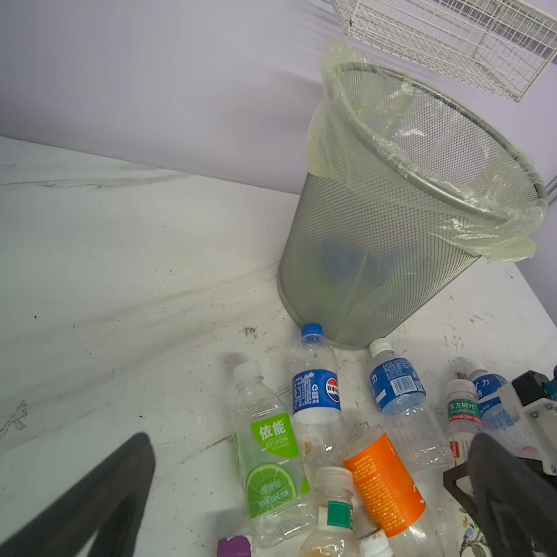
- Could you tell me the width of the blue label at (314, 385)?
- Around 2.1in.
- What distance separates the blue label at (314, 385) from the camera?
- Around 14.3in.
